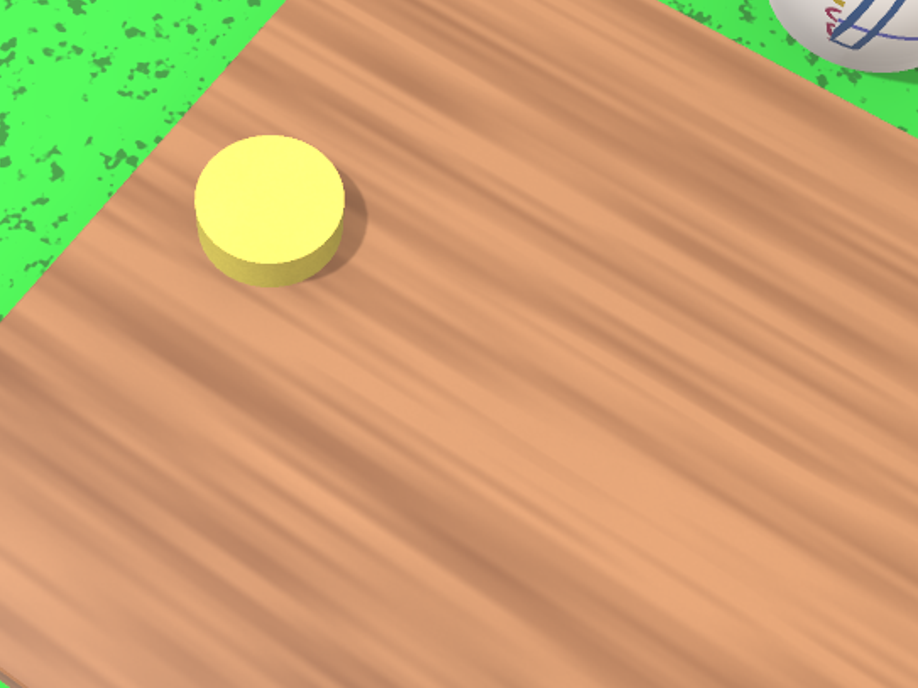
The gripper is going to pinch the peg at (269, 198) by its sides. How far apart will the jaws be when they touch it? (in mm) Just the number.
29
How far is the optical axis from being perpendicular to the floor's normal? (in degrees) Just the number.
64
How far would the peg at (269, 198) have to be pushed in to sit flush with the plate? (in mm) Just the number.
10
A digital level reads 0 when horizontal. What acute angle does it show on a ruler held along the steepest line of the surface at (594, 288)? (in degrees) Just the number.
0
